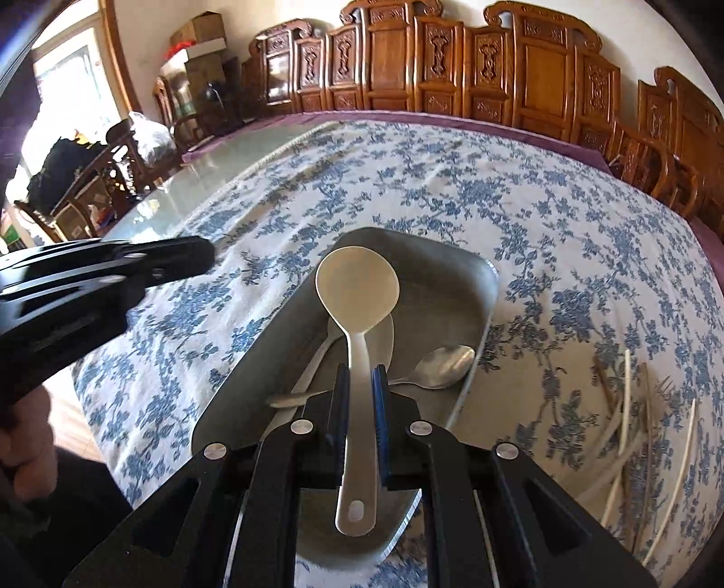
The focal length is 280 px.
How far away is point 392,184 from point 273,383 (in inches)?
11.97

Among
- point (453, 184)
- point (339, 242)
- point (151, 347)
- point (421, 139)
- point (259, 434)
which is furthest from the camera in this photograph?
point (421, 139)

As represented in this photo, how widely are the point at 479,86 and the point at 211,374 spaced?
4.301ft

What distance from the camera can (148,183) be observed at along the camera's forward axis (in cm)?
112.4

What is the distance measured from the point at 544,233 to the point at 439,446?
30.5 cm

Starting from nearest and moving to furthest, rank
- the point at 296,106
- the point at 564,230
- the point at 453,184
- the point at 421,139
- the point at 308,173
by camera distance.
the point at 564,230 < the point at 453,184 < the point at 308,173 < the point at 421,139 < the point at 296,106

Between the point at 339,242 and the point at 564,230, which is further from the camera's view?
the point at 564,230

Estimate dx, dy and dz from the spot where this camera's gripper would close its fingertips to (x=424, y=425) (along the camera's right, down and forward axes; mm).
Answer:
(19, 1, -50)

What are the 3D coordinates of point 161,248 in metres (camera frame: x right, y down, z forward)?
(-0.088, -0.025, 0.099)

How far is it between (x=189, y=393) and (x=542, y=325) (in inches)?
12.06

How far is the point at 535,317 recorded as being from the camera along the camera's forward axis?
0.20m

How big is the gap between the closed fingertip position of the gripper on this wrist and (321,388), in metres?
0.07

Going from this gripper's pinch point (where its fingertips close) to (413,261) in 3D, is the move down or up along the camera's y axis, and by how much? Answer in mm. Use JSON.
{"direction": "up", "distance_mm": 71}

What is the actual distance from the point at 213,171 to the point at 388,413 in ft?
2.21

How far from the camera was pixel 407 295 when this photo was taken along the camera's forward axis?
0.23 meters

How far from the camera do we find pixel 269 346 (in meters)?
0.17

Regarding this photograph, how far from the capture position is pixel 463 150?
0.43m

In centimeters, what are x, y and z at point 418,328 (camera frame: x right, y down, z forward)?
(4.5, 1.8, 21.3)

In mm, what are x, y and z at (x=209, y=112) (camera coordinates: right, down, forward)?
(-937, -1198, 1236)

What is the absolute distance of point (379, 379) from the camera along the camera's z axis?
11.0 centimetres

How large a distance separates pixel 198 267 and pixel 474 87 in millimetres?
1277

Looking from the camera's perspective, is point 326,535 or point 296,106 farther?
point 296,106

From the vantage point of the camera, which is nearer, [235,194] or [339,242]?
[339,242]

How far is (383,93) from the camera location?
104.4cm

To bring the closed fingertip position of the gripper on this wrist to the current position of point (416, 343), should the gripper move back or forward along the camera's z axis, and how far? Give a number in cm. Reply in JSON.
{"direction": "forward", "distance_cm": 7.6}

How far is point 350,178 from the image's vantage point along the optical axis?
0.39 m

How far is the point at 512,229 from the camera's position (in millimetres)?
275
